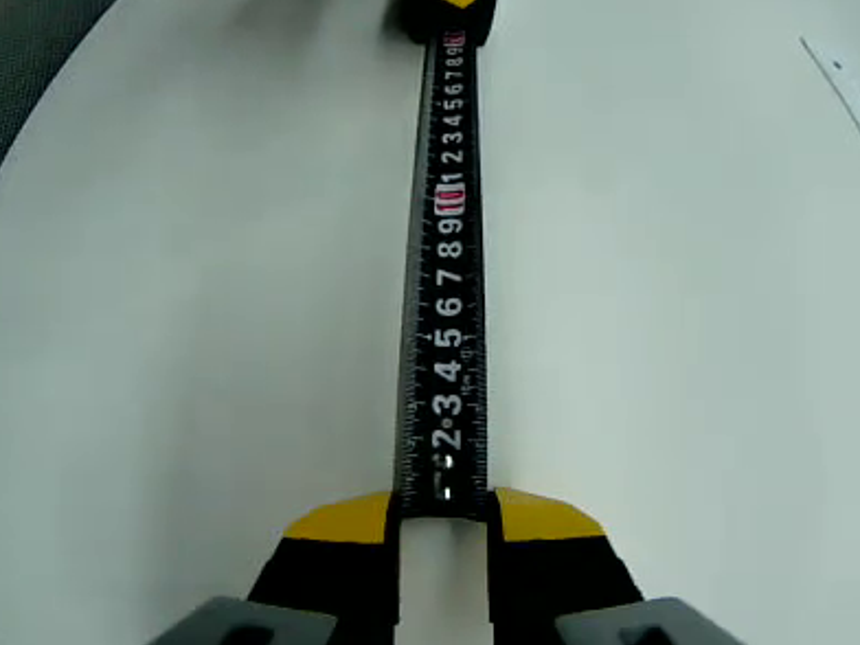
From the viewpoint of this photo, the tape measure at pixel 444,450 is 11.6 cm away.
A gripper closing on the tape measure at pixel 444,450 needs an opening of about 2.3 cm.
